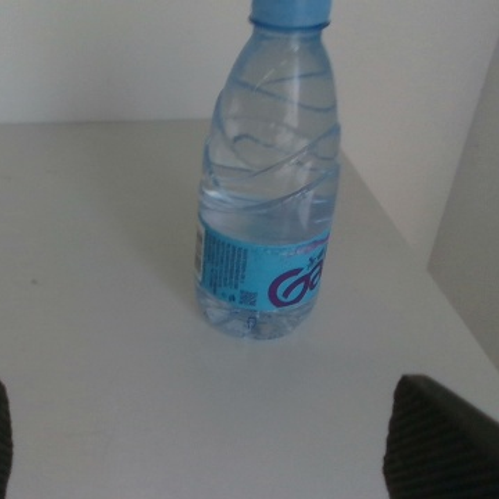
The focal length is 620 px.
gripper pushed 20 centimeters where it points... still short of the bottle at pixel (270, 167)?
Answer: no
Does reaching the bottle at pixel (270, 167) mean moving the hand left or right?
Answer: right
